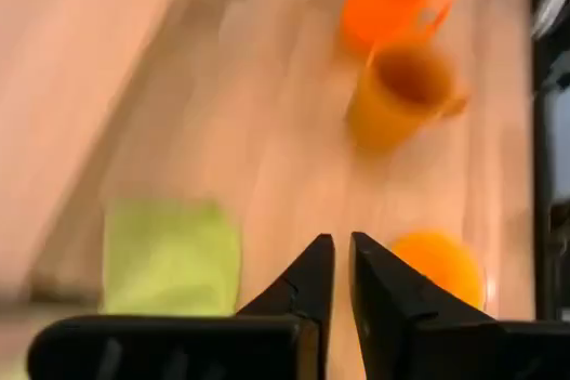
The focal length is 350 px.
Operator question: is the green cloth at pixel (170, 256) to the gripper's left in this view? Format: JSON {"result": true}
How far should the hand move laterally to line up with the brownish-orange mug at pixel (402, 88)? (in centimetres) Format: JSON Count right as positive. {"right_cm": 9.4}
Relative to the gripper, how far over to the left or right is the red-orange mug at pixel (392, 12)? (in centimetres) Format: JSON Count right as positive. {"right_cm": 8.2}
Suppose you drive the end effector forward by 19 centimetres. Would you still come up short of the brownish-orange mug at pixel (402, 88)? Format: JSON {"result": true}
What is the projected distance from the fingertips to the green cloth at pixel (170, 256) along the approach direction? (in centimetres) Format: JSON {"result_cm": 15.1}
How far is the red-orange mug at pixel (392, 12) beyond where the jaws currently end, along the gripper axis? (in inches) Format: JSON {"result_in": 13.3}
